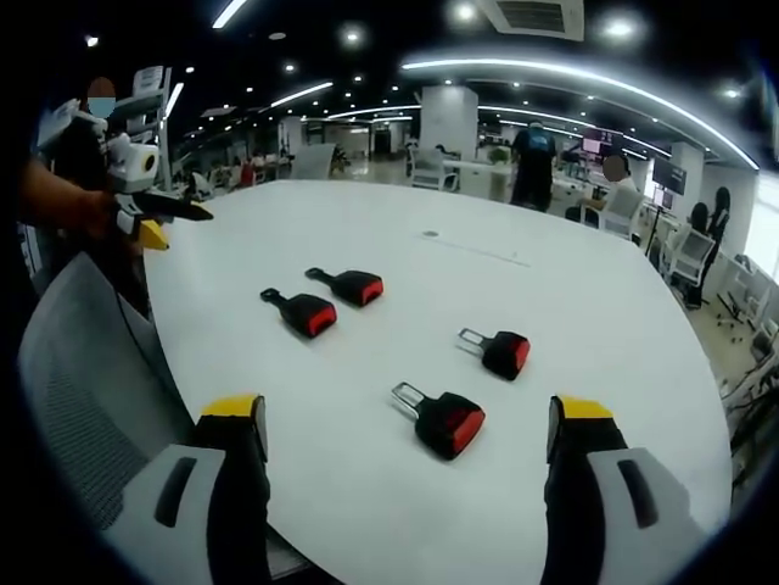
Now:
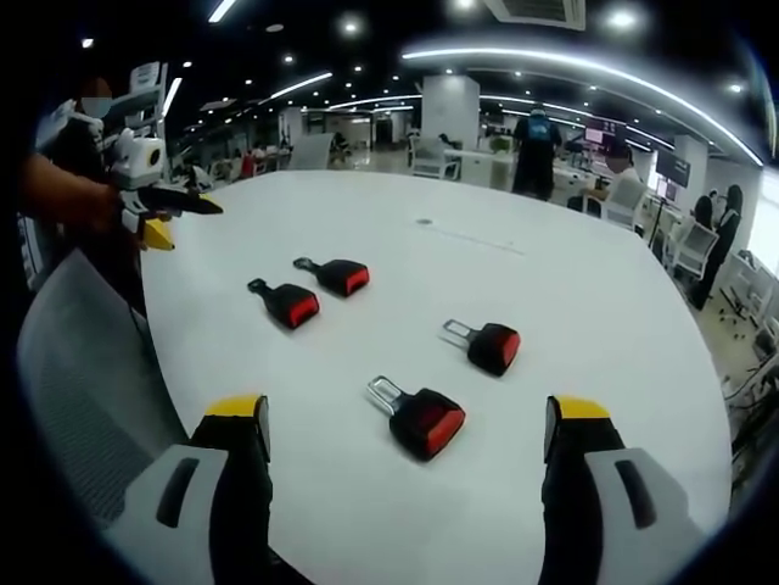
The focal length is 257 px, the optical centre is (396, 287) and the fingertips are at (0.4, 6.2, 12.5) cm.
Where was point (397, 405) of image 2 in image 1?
[421, 409]
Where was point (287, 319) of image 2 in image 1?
[305, 329]
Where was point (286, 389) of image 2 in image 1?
[307, 396]
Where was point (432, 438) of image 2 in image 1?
[457, 437]
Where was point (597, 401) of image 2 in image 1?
[600, 402]
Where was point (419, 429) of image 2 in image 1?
[445, 429]
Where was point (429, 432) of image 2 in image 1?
[454, 432]
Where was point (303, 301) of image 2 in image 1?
[321, 311]
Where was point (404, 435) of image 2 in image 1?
[429, 436]
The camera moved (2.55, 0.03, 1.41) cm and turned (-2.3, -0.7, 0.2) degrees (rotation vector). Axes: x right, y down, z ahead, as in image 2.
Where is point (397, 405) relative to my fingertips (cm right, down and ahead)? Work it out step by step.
Match in image 1: (421, 409)
Lens distortion: small
With the camera's turn undone = (421, 409) rotated by (2.3, 0.7, -0.2) degrees = (424, 397)
Parallax in x = 424 - 397 = 27 px
Pixels from centre = 424 - 396 = 28 px
Depth = (focal length * move right - pixels from centre * move ahead) / parallax = (257 * 2.55 - 28 * 1.41) / 27 = (655.35 - 39.48) / 27 = 615.87 / 27 = 22.8 cm
Right of the camera: about 0.0 cm
Down from the camera: about 11.2 cm
Offset = (right, down, depth) - fingertips = (0.0, 11.2, 22.8) - (0.4, 6.2, 12.5) = (-0.4, 5.0, 10.3) cm
Is that point where the fingertips would close? no
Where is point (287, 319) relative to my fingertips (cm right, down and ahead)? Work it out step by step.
Match in image 1: (305, 329)
Lens distortion: too large to triangulate
Depth by eye: about 29.9 cm
Right of the camera: about -13.6 cm
Down from the camera: about 4.0 cm
Offset = (right, down, depth) - fingertips = (-13.6, 4.0, 29.9) - (0.4, 6.2, 12.5) = (-14.0, -2.2, 17.4) cm
Is that point where the fingertips would close? no
